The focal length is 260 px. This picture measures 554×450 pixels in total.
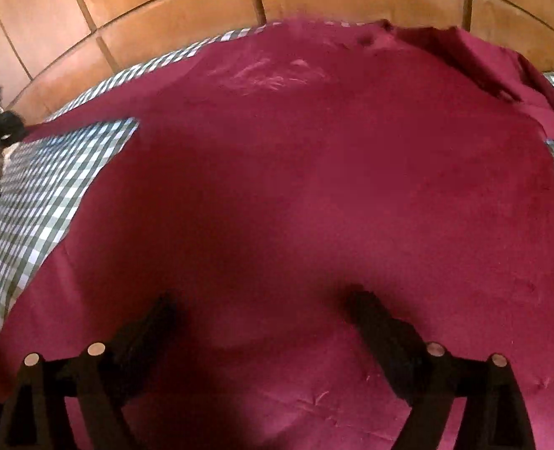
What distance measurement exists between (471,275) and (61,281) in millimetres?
259

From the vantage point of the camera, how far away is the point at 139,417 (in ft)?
0.291

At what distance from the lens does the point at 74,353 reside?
0.346ft

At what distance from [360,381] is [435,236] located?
83mm

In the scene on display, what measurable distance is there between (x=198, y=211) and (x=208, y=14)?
438 mm

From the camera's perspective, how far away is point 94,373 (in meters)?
0.053

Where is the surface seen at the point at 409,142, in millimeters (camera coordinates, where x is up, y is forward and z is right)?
(56, 154, 92)

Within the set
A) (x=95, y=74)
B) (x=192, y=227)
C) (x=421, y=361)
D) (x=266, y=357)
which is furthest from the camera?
(x=95, y=74)

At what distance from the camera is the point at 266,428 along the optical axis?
0.085 m

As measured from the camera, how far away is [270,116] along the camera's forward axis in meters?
0.186

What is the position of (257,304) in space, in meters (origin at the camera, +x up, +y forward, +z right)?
(-0.037, 0.116, -0.009)

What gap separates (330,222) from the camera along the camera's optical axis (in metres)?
0.134

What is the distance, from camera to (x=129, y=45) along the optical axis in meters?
0.397

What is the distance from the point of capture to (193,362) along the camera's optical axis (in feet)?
0.344

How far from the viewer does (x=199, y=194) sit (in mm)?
157

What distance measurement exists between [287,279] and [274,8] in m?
0.454

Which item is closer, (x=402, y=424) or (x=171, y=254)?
(x=402, y=424)

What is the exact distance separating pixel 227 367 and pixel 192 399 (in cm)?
2.5

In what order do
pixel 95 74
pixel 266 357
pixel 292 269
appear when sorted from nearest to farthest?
pixel 266 357
pixel 292 269
pixel 95 74

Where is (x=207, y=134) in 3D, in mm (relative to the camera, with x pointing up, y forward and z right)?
(71, 188, -54)

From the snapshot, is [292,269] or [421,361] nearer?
[421,361]

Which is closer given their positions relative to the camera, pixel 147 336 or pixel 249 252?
pixel 147 336

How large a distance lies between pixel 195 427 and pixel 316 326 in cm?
7.6
